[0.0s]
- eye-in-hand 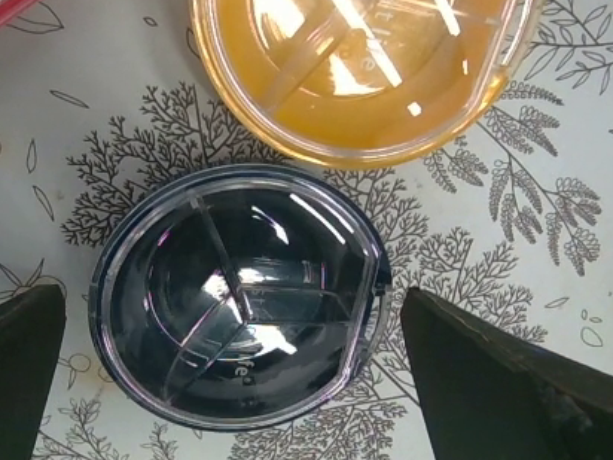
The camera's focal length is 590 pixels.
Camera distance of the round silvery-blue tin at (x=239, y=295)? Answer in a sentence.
From the viewpoint of this photo, the round silvery-blue tin at (x=239, y=295) is 14.4 cm away.
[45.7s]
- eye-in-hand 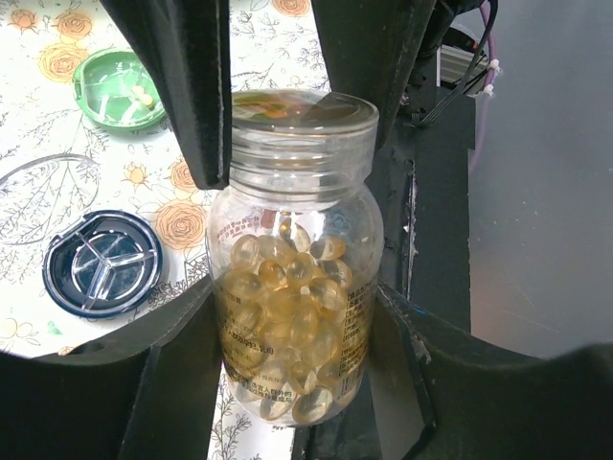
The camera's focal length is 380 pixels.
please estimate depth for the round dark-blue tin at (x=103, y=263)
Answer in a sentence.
From the lens, the round dark-blue tin at (x=103, y=263) is about 25.6 cm away.
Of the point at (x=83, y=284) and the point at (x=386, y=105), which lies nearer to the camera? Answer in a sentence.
Of the point at (x=83, y=284) and the point at (x=386, y=105), the lower depth value goes to the point at (x=386, y=105).
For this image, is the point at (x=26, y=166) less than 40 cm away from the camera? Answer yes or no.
yes
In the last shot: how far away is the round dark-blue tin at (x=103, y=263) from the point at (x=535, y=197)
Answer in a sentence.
The straight-line distance between the point at (x=535, y=197) and the round dark-blue tin at (x=103, y=263) is 38.3 cm.
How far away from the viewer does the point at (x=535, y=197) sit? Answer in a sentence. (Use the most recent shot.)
The point at (x=535, y=197) is at a depth of 36.2 cm.
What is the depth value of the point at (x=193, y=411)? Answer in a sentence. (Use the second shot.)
The photo places the point at (x=193, y=411) at a depth of 9.8 cm.
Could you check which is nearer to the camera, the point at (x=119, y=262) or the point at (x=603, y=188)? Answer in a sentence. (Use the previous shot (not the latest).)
Of the point at (x=603, y=188) and the point at (x=119, y=262), the one nearer the lens is the point at (x=119, y=262).
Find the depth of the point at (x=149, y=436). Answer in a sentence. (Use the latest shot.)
From the lens, the point at (x=149, y=436) is about 7.2 cm away.
